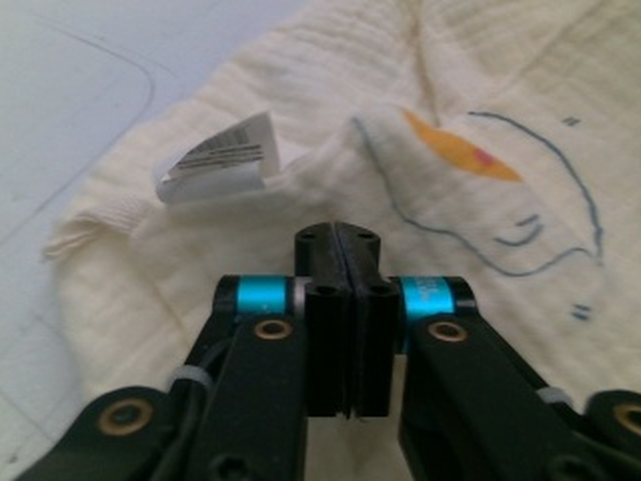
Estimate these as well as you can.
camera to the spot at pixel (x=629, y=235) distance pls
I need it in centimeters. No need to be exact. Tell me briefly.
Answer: Somewhere near 11 centimeters.
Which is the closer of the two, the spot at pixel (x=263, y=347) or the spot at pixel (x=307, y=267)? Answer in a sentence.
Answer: Pretty sure it's the spot at pixel (x=263, y=347).
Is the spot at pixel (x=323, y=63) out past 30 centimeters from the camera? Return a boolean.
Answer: false
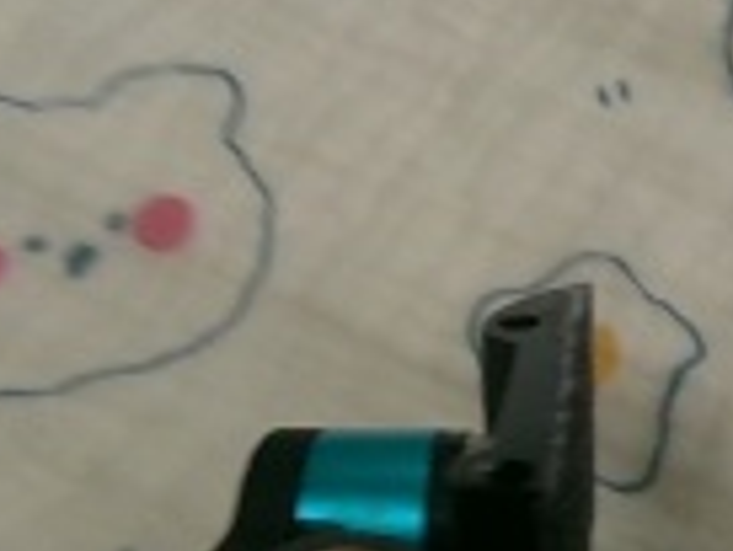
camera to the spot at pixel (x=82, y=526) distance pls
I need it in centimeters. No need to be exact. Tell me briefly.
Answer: Somewhere near 13 centimeters.
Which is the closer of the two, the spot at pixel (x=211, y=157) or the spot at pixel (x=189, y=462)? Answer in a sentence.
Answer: Pretty sure it's the spot at pixel (x=189, y=462).
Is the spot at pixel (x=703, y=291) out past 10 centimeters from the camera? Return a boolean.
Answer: true
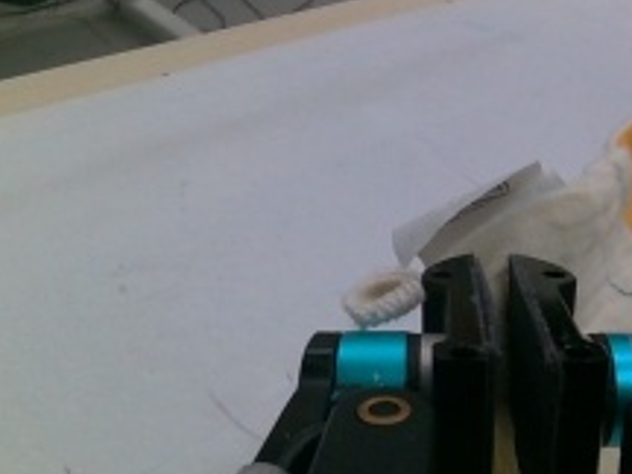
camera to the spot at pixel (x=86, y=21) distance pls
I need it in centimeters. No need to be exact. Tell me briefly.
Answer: Somewhere near 194 centimeters.
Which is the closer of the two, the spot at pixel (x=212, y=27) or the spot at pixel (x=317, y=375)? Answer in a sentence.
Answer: Pretty sure it's the spot at pixel (x=317, y=375).
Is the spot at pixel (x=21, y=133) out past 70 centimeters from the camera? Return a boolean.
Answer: false
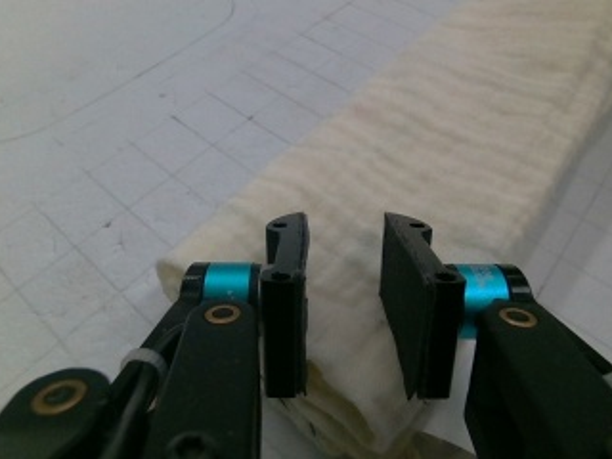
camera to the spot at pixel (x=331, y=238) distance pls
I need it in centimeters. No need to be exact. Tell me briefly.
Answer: Somewhere near 11 centimeters.
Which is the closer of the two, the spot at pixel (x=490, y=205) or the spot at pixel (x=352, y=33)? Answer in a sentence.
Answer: Pretty sure it's the spot at pixel (x=490, y=205).
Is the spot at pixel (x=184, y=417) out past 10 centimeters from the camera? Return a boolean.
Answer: false
